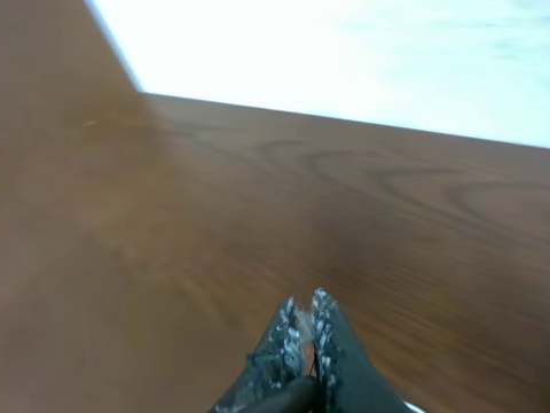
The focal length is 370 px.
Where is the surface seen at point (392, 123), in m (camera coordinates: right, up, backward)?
(0.165, 0.116, -0.511)

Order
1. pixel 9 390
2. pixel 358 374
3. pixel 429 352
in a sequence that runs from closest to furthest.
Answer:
pixel 358 374
pixel 429 352
pixel 9 390

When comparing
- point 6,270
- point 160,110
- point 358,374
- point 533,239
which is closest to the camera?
point 358,374

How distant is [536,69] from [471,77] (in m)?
0.064

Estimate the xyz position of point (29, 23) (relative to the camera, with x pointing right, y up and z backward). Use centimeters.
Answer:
(-47.8, 35.7, -75.1)

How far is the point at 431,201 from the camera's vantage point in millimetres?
401

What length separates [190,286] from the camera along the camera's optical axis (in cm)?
42.1

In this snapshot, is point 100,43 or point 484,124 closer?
point 484,124

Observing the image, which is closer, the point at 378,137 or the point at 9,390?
the point at 9,390

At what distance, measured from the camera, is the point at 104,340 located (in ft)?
1.325

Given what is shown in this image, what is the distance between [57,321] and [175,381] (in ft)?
0.638

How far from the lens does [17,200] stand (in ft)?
2.346

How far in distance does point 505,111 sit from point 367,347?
1.002 feet

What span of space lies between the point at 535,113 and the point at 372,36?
0.206 m

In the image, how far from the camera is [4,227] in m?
0.652

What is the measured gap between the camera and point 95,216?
0.591 meters

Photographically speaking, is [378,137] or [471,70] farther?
[378,137]

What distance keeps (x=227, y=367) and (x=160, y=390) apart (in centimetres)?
6.4

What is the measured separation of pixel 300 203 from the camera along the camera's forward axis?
46.4 cm

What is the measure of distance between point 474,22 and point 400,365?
0.342 metres

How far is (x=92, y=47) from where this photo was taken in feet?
2.750

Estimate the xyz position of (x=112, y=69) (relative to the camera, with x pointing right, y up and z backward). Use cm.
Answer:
(-37.4, 31.7, -88.1)

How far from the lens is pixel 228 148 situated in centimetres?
62.0
